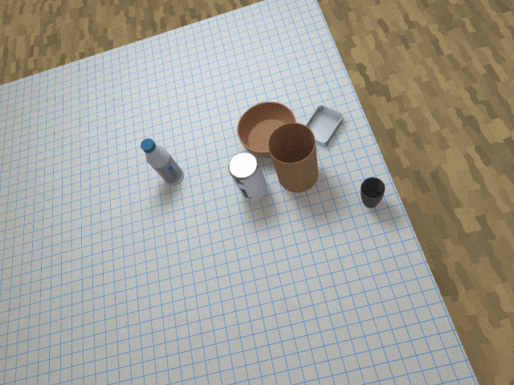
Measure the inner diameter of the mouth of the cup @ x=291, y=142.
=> 0.095m
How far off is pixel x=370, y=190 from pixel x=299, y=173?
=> 0.169m
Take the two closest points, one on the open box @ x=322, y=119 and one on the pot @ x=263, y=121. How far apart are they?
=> 0.014m
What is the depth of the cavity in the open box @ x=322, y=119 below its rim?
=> 0.019m
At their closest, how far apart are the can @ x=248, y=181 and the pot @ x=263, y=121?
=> 0.036m
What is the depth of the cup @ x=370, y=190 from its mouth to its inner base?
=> 0.069m
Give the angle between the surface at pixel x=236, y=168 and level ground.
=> 0 degrees
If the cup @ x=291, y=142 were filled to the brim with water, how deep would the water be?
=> 0.142m
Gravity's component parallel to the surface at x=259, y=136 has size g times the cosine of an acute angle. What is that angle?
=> 90 degrees
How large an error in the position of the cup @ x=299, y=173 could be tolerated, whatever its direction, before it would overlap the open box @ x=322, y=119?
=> 0.043m
